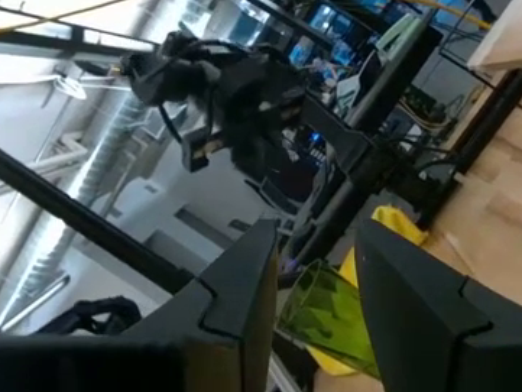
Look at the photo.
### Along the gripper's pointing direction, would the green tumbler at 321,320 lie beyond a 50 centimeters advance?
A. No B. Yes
A

